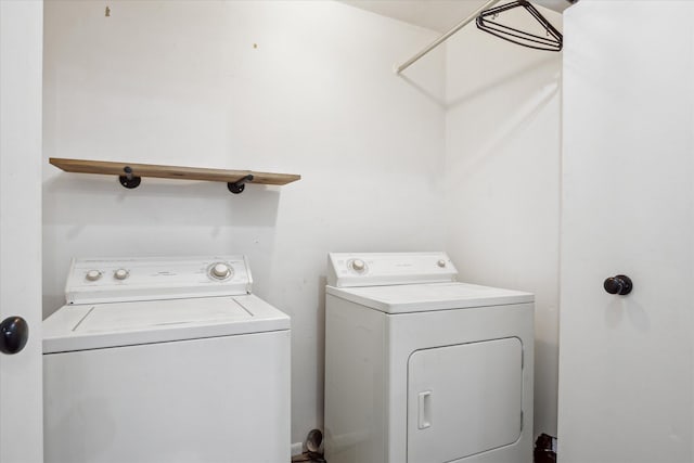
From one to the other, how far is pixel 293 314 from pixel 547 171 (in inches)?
55.9

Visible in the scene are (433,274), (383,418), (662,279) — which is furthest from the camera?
(433,274)

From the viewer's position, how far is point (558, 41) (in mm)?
1596

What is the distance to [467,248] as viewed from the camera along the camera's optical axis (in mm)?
2260

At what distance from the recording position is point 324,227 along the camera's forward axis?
2066mm

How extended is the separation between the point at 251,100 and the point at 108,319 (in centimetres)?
120

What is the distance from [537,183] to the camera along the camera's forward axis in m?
1.84

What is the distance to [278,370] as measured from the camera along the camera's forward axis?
1.16 m

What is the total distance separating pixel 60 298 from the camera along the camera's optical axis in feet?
5.16

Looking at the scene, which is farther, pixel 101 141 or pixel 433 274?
pixel 433 274

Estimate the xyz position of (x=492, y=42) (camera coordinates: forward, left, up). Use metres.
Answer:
(2.09, -0.80, 1.03)

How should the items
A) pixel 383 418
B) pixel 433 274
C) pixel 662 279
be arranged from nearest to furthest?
pixel 662 279
pixel 383 418
pixel 433 274

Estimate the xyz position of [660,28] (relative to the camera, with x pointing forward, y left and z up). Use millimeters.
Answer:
(1029, -845, 546)

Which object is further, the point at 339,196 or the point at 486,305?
the point at 339,196

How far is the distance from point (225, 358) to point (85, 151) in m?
1.15

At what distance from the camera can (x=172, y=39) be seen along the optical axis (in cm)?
176

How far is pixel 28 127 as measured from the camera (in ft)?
2.50

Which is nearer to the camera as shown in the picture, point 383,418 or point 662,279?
point 662,279

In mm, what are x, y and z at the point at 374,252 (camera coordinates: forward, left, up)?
(2191, -158, -118)

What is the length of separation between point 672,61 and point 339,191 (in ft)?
4.72

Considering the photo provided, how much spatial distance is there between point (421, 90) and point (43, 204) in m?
2.01

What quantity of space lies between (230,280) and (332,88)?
1.17 meters

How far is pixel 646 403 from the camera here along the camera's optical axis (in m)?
1.06
